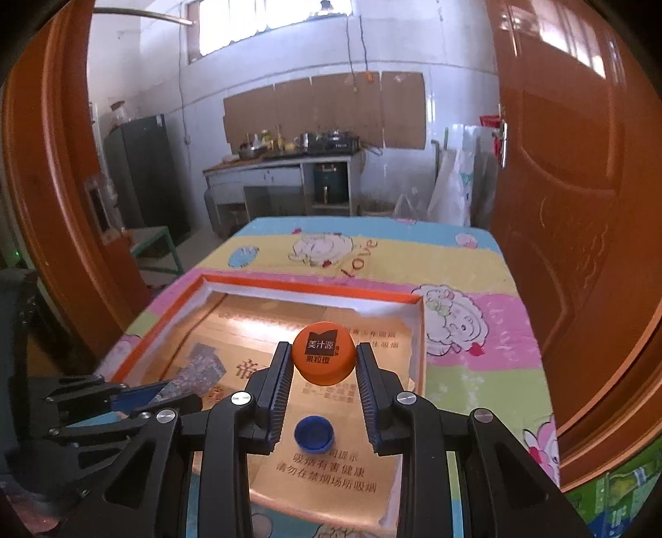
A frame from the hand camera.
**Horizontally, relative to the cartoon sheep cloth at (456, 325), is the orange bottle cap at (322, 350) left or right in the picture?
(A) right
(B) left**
(B)

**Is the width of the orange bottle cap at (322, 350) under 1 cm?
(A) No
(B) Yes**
(A)

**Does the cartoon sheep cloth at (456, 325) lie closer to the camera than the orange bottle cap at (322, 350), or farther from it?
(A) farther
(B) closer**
(A)

